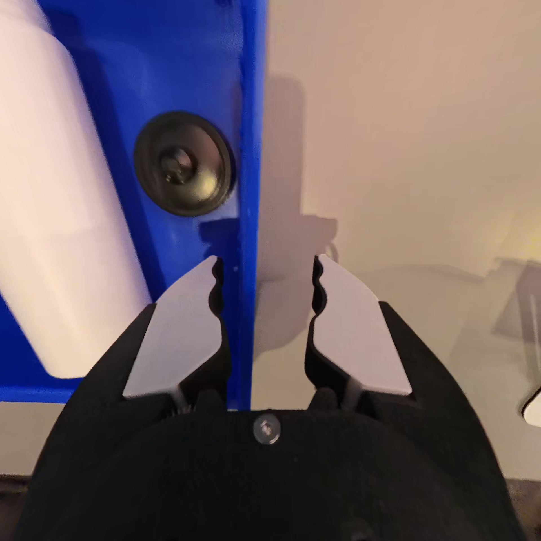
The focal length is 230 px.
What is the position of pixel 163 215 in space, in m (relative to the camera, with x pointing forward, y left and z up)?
(0.179, 0.085, 0.043)

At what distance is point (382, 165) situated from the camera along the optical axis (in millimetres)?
171

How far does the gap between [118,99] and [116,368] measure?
17.7 cm

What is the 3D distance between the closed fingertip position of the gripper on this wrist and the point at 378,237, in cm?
10.4

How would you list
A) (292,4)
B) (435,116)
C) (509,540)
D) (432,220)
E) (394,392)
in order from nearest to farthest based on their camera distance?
1. (509,540)
2. (394,392)
3. (292,4)
4. (435,116)
5. (432,220)

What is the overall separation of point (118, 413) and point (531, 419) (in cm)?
49.1

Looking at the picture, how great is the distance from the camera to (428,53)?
0.147 m

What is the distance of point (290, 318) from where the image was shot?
0.713 feet

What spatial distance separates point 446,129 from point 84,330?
0.279 metres

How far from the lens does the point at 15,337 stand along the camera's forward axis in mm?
190

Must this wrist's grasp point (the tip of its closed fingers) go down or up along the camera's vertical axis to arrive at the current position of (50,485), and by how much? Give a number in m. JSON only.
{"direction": "down", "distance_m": 0.049}

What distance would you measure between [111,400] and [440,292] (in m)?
0.248

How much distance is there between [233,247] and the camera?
0.188 metres

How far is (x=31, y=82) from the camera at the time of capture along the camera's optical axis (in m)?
0.103

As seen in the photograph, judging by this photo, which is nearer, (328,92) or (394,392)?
(394,392)

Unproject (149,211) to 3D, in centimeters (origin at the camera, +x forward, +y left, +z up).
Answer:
(17.7, 9.5, 4.6)

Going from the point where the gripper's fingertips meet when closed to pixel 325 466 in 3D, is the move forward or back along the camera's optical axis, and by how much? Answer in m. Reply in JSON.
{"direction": "back", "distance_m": 0.101}

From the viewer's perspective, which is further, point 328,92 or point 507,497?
point 328,92

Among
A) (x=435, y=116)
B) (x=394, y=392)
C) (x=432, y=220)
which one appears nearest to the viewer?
(x=394, y=392)

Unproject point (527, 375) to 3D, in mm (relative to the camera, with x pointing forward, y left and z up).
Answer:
(286, -324, -132)

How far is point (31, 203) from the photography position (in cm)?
11.3

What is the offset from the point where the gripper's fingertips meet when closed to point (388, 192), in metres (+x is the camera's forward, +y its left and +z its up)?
(0.032, -0.094, 0.055)

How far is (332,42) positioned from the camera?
0.145 metres

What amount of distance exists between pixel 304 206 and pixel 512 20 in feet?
0.549

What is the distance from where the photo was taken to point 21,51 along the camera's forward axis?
0.325ft

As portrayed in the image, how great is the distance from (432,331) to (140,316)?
25.4cm

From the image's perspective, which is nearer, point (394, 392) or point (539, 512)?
point (394, 392)
